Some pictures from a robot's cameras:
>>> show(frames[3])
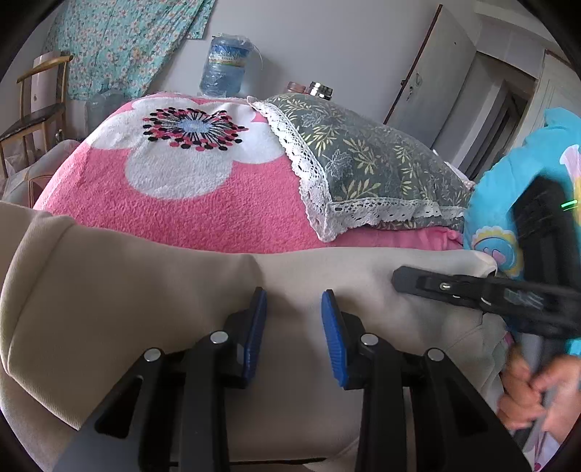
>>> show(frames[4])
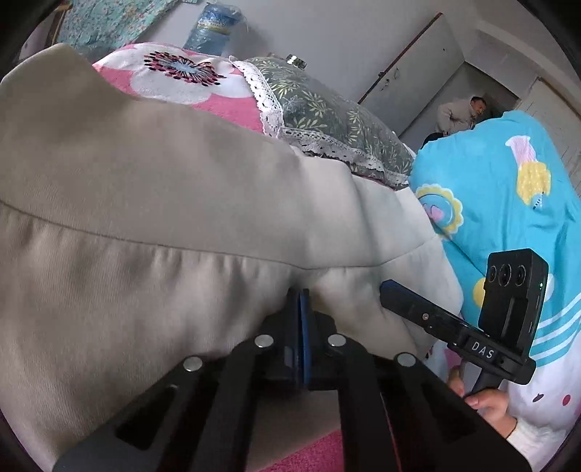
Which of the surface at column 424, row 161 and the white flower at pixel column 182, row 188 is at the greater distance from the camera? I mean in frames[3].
the surface at column 424, row 161

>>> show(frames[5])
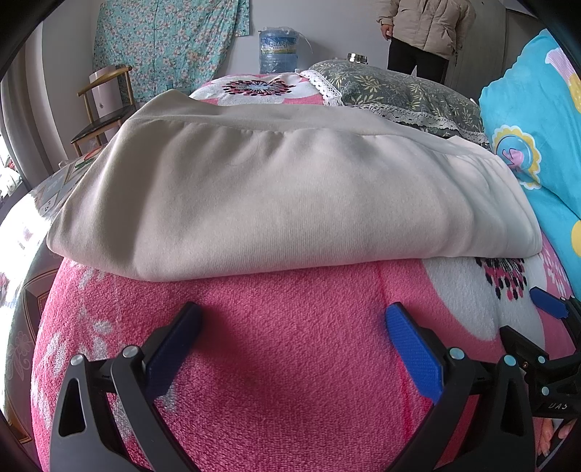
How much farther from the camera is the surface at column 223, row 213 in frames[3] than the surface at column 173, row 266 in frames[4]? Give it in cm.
7.5 cm

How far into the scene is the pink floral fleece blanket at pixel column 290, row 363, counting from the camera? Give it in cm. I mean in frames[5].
8.8 cm

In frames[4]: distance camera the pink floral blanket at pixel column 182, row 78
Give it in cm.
18.0 cm

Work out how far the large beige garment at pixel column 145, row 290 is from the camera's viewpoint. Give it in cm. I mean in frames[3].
8.3 cm

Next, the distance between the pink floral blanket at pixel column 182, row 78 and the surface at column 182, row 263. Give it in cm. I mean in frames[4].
23.8 cm

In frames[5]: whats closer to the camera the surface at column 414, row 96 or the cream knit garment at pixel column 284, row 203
the cream knit garment at pixel column 284, row 203

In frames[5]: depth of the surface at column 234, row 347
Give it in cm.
9.1 cm

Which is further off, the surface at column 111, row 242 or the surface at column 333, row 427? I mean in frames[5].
the surface at column 111, row 242

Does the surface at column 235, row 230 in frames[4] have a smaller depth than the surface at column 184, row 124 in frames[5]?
yes

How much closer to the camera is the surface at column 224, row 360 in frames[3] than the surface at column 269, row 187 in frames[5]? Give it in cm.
4.3 cm

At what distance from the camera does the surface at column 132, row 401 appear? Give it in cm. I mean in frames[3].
4.4 cm

